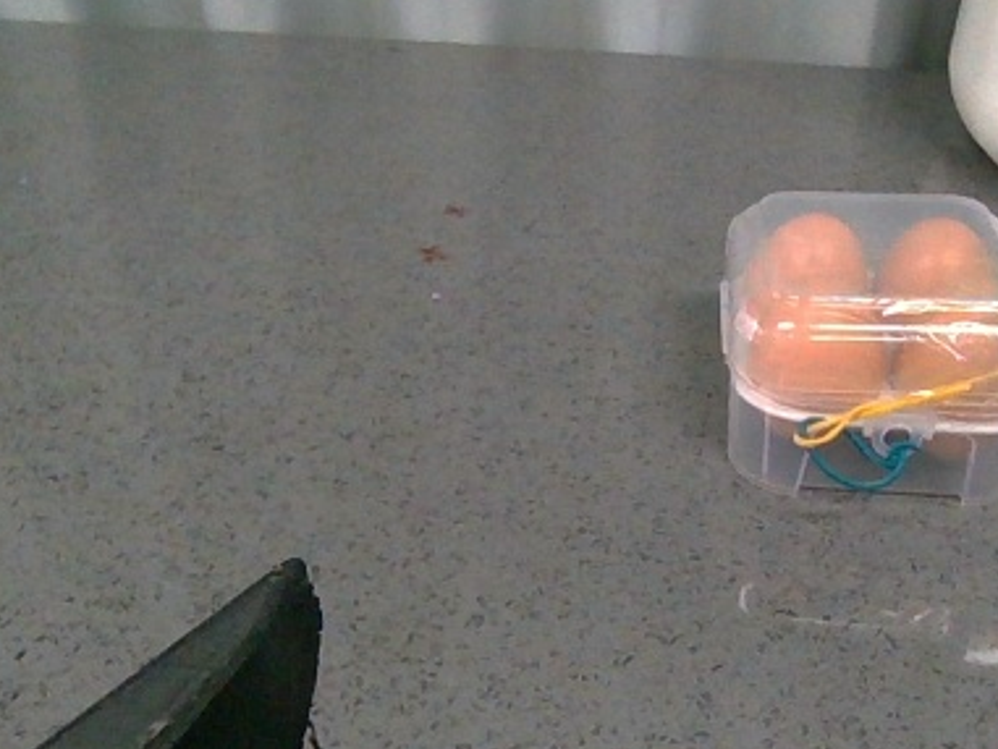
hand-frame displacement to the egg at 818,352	Right 4.1 centimeters, then down 7.7 centimeters, then forward 19.3 centimeters.
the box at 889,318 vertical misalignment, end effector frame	Down 6.8 centimeters.
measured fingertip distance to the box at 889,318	21.6 centimeters.
